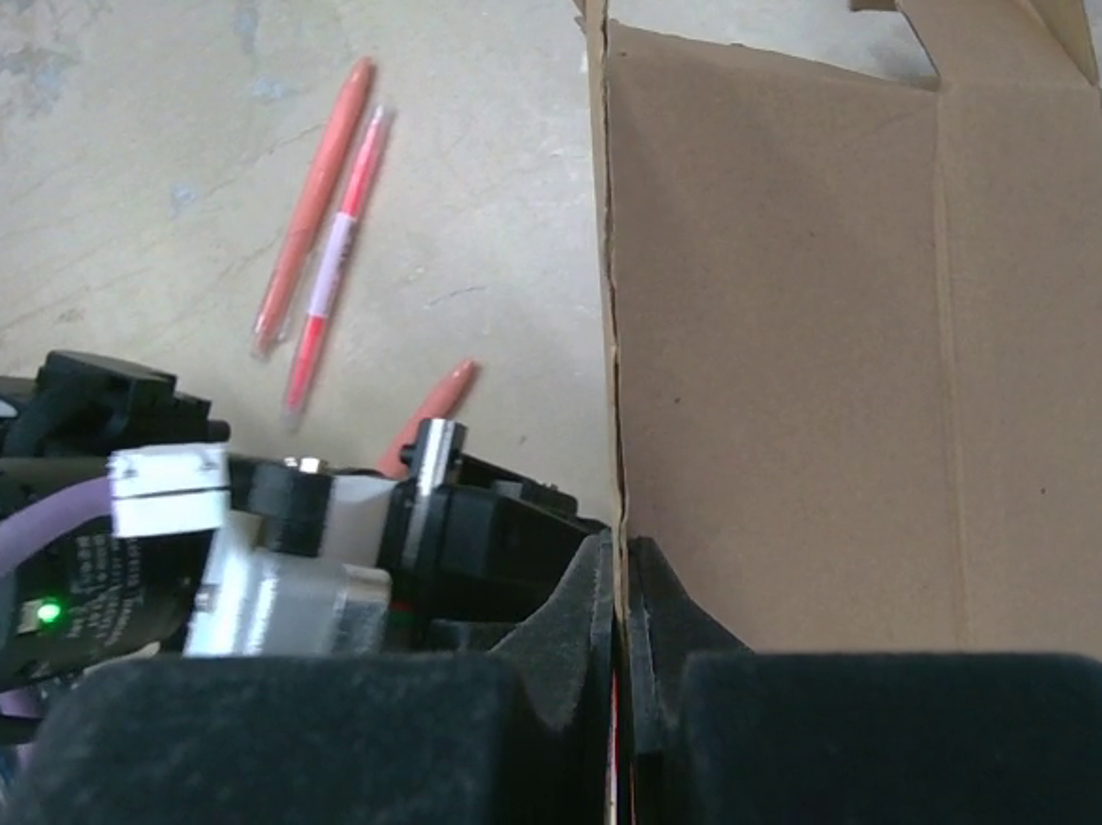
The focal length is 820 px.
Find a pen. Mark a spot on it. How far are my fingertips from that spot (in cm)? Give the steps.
Where the fingertips would meet: at (620, 584), depth ≈ 14.6 cm
Pen: at (339, 247), depth ≈ 37.2 cm
Ahead = object depth - fingertip depth = 37.2 - 14.6 = 22.6 cm
Right of the fingertips ≈ -13.2 cm
Down from the fingertips ≈ -9.8 cm
Distance = sqrt(ahead^2 + right^2 + down^2) = sqrt(22.6^2 + (-13.2)^2 + (-9.8)^2) = 27.9 cm
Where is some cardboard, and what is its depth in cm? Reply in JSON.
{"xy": [860, 250], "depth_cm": 23.3}
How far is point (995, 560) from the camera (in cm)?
24.3
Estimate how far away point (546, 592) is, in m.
0.221
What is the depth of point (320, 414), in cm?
37.8
